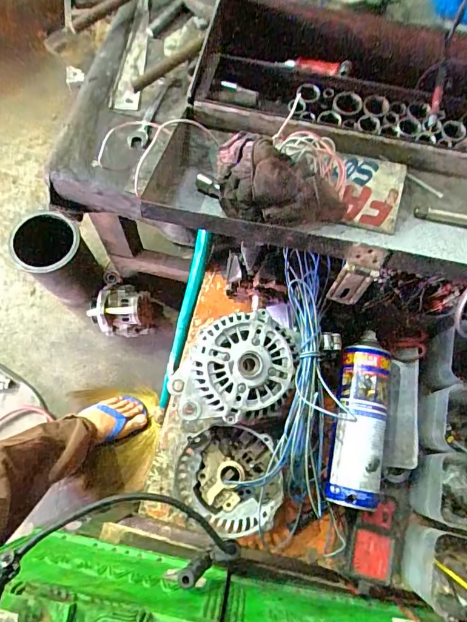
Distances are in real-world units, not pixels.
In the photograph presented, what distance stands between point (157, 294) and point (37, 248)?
1.095 ft

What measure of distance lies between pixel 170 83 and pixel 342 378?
1.848 feet

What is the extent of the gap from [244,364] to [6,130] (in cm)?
130.1

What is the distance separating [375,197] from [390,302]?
0.492 ft

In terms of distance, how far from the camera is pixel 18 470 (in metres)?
0.773

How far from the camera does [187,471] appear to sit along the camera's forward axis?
22.77 inches

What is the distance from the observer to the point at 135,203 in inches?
27.48

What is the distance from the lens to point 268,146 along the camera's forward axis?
49.9 cm

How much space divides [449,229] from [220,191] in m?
0.307

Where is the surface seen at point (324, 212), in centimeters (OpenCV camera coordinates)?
(11.8, -12.8, 55.2)

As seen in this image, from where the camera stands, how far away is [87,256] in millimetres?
1173

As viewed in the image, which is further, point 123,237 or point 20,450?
point 123,237

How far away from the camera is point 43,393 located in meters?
1.145

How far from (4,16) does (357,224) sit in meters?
1.723

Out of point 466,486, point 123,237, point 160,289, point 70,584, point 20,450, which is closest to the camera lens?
point 70,584

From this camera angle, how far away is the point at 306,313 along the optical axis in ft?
1.856

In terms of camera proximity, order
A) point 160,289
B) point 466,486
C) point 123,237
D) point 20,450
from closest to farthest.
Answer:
point 466,486 < point 20,450 < point 123,237 < point 160,289

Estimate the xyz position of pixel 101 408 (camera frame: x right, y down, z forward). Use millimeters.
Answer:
(-334, 247, 1082)

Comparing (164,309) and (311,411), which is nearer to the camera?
(311,411)

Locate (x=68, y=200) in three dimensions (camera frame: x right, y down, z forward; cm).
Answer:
(-28.2, -18.9, 73.2)

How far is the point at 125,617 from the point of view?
45.3 centimetres

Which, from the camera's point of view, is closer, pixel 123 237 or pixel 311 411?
pixel 311 411

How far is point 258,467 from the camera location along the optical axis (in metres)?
0.571
